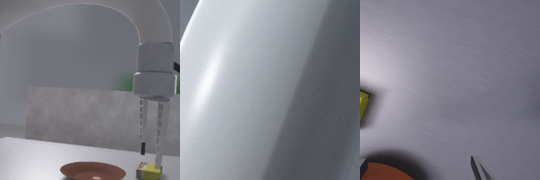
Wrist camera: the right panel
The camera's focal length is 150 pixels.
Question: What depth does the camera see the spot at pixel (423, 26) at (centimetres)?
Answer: I'd estimate 17.4cm.

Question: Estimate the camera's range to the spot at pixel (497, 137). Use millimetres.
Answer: Close to 206mm.

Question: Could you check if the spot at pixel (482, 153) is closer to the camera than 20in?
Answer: yes

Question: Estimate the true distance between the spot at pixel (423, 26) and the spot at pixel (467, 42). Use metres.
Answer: About 0.054m, straight-line.

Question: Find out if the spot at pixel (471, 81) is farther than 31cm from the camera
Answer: no

